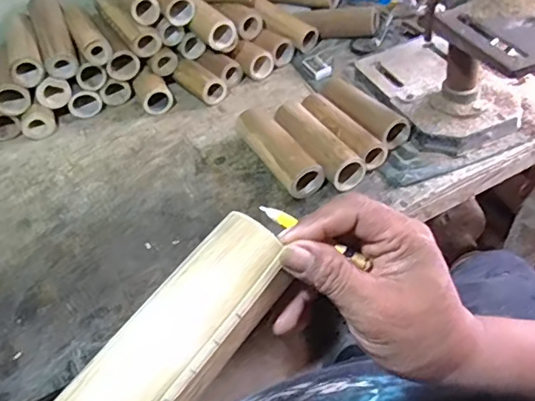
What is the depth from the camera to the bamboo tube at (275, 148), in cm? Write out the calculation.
Edges: (240, 114), (316, 192)
True span across the view ≈ 16.6 cm
Apparent span = sqrt((316 - 240)^2 + (192 - 114)^2) = 109 px
Focal length ≈ 530 px
Distance = focal length * true span / apparent span = 530 * 16.6 / 109 = 80.7 cm
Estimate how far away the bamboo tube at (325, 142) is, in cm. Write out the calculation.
Edges: (284, 104), (358, 184)
True span across the view ≈ 16.7 cm
Apparent span = sqrt((358 - 284)^2 + (184 - 104)^2) = 109 px
Distance = focal length * true span / apparent span = 530 * 16.7 / 109 = 81.2 cm
